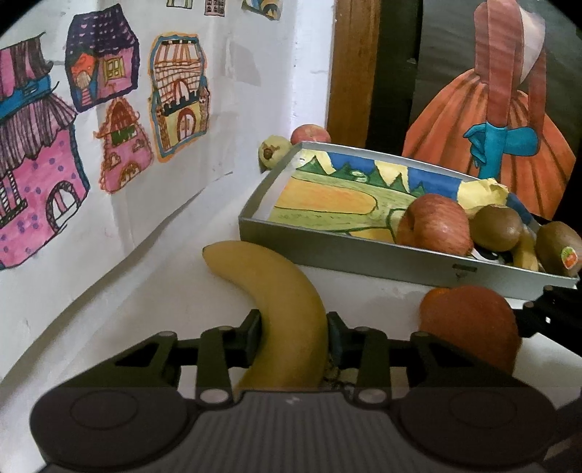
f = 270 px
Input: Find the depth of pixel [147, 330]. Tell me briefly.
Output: Pixel [147, 330] sits about 15.5cm away.
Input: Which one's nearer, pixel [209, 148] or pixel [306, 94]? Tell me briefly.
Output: Pixel [209, 148] sits closer.
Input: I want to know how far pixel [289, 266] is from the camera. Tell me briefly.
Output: It's 17.1cm away.
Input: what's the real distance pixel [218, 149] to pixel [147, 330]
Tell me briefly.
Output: Close to 19.3cm.
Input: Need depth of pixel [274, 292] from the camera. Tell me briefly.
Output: 15.3cm.
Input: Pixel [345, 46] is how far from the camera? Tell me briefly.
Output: Approximately 35.8cm.
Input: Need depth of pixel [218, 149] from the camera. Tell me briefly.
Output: About 26.2cm from the camera.
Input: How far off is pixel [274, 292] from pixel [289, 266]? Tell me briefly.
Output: 2.5cm or so.
